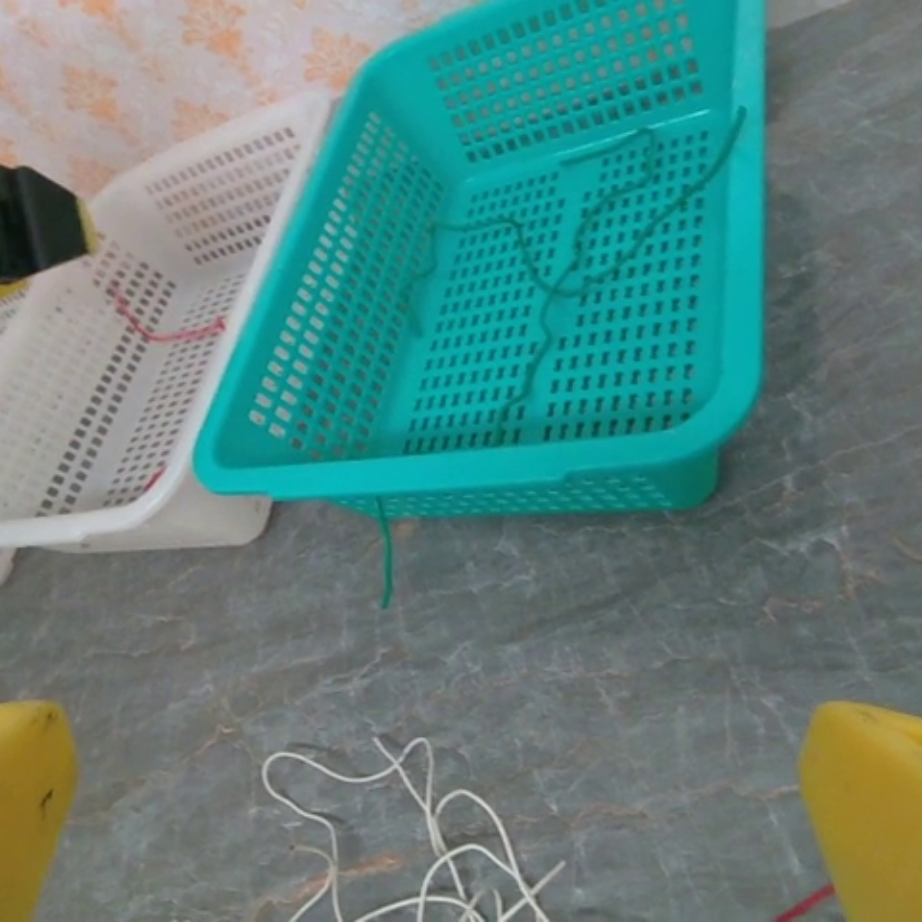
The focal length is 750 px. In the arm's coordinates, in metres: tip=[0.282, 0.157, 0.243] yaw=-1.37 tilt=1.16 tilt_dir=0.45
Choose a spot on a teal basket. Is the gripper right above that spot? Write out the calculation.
Teal basket: at (506, 317)
Where the gripper would land: (771, 910)
Gap right in the picture: about -0.072 m
Gap up in the picture: about 0.317 m
Picture right, in the arm's axes = (cos(yaw), sin(yaw)) = (cos(-1.37), sin(-1.37)) = (0.199, -0.980)
Picture up, in the arm's axes = (-sin(yaw), cos(yaw)) = (0.980, 0.199)
Move = gap right * picture right + gap up * picture up = -0.072 * (0.199, -0.980) + 0.317 * (0.980, 0.199) = (0.296, 0.134) m
Target = tip + move = (0.282, 0.157) + (0.296, 0.134) = (0.578, 0.291) m
Length of the move = sqrt(0.296^2 + 0.134^2) = 0.325 m
Lined up (within 0.02 m)? 0.325 >= 0.02, so no
